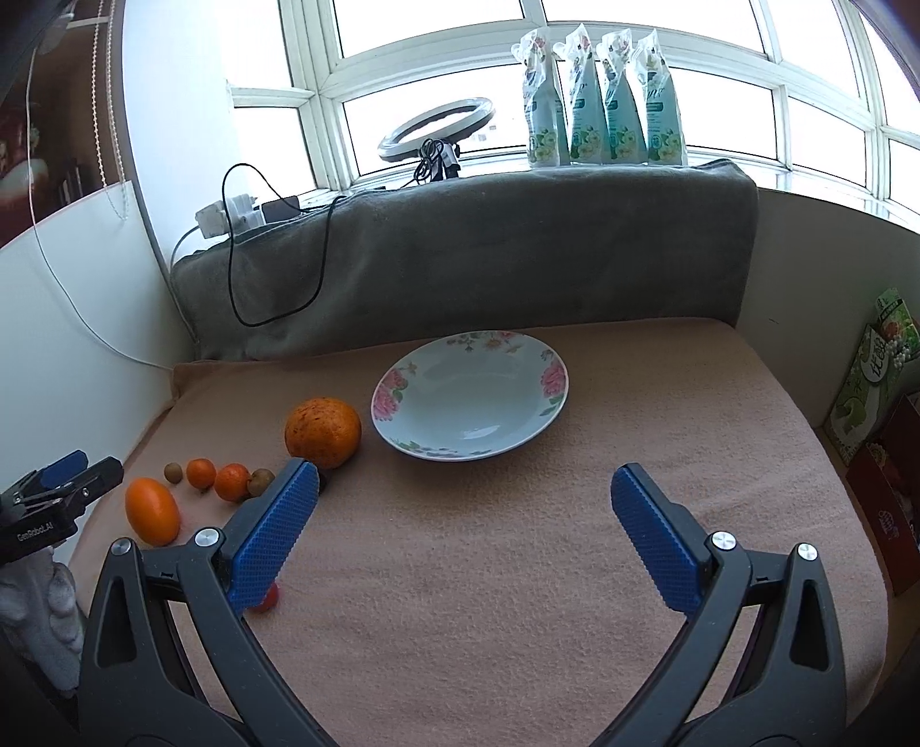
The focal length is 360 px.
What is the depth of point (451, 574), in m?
0.200
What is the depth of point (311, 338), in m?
0.427
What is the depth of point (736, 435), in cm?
23.4
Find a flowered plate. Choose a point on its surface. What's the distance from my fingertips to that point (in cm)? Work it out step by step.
Where the fingertips would meet: pixel (464, 460), depth ~ 12.9 cm
Flowered plate: pixel (469, 395), depth ~ 34.5 cm
Forward = object depth - fingertip depth = 34.5 - 12.9 = 21.6 cm
Right of the fingertips ~ 0.6 cm
Down from the fingertips ~ -0.5 cm
Straight-line distance = sqrt(forward**2 + right**2 + down**2) = sqrt(21.6**2 + 0.6**2 + (-0.5)**2) = 21.6 cm
